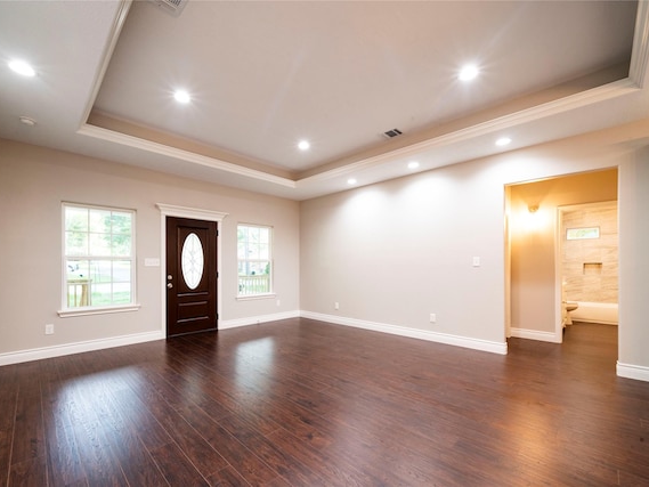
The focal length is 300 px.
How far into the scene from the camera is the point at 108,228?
4543 millimetres

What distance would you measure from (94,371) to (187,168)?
10.1 feet

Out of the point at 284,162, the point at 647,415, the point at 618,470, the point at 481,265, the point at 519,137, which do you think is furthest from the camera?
the point at 284,162

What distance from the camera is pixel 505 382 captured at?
10.8 feet

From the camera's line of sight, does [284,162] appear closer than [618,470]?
No

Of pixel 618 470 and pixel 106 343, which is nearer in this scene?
pixel 618 470

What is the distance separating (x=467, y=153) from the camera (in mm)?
4322

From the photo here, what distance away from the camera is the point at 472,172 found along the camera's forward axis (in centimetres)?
462

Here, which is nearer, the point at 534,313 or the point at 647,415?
the point at 647,415

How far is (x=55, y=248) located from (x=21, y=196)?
2.47 feet

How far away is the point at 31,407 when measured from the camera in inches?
101

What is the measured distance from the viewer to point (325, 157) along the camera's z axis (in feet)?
17.8

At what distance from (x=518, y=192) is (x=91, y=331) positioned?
7.22 meters

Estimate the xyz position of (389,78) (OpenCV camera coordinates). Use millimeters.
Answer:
(645, -1658, 3056)

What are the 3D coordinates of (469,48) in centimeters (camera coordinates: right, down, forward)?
(124, -168, 265)

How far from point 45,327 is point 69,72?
334cm

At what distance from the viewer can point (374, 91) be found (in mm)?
3294

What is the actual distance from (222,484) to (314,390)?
1.37m

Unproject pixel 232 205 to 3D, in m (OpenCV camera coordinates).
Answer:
(-1.88, -0.76, 6.03)

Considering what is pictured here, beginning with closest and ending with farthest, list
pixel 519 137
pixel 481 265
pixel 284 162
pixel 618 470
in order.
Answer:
pixel 618 470 < pixel 519 137 < pixel 481 265 < pixel 284 162

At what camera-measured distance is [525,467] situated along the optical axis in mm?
1953

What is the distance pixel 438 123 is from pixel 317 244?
3.63m

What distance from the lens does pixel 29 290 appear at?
3.75 metres
